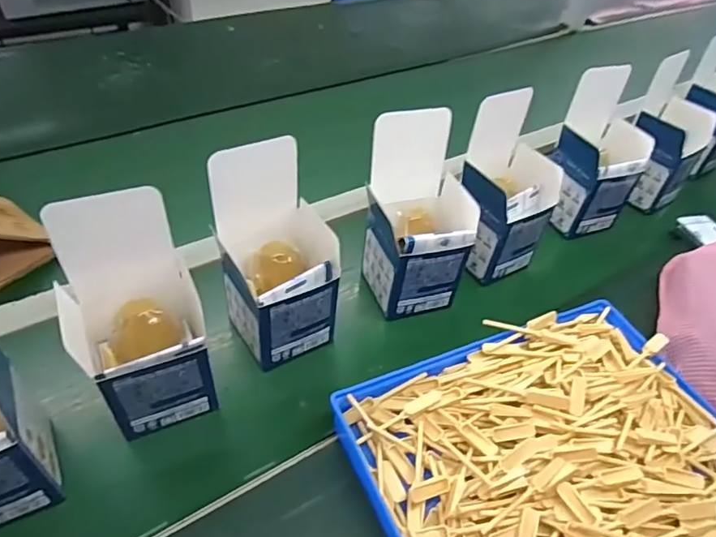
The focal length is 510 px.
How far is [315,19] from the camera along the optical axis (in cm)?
112.8

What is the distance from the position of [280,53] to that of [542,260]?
0.595 metres

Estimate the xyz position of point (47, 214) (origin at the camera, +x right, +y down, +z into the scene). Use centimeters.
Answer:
(-21.3, -3.5, 36.0)

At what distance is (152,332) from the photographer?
420 mm

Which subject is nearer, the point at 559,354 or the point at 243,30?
the point at 559,354

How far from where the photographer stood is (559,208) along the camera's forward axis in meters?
0.701

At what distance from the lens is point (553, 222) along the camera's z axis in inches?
27.77

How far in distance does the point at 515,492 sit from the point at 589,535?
0.189ft

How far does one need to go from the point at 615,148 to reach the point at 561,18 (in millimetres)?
685

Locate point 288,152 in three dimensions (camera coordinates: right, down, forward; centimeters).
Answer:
(-6.0, -9.7, 45.8)

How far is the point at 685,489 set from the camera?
0.387 m

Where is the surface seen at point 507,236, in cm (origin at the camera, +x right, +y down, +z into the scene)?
(16.1, -3.2, 56.3)

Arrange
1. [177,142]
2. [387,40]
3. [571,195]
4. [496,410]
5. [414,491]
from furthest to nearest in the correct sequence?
[387,40], [177,142], [571,195], [496,410], [414,491]

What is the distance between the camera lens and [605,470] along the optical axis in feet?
1.259

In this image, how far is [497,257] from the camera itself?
0.579 metres

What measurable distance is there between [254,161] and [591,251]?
479 mm

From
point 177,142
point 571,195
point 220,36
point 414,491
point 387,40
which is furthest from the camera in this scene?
point 387,40

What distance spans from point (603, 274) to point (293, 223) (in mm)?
441

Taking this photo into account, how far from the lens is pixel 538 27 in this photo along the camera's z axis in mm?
1223

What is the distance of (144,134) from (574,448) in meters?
0.719

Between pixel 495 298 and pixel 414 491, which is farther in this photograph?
pixel 495 298

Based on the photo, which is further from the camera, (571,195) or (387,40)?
(387,40)

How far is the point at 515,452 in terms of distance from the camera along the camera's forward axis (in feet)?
1.294
